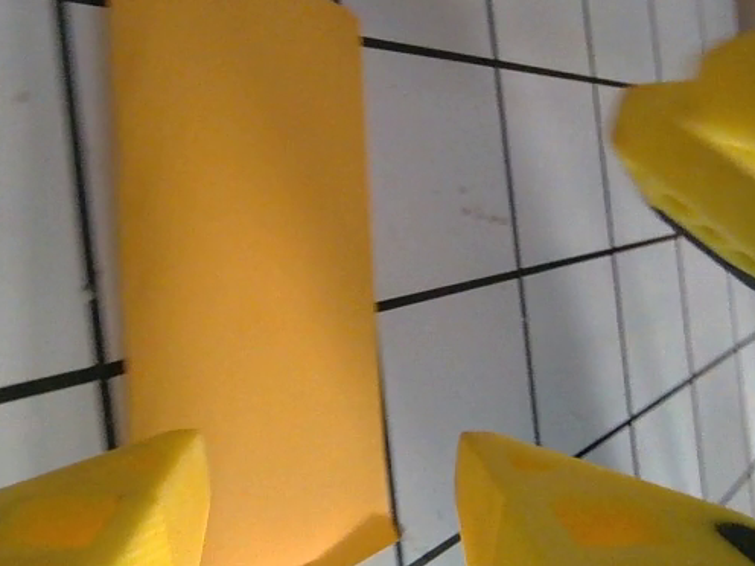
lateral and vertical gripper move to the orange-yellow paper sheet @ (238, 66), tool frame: Left 2.9cm, up 3.7cm.
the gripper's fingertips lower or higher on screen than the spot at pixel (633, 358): Lower.
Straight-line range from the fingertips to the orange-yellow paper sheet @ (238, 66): 13.5cm.
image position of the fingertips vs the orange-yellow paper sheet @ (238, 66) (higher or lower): Lower.
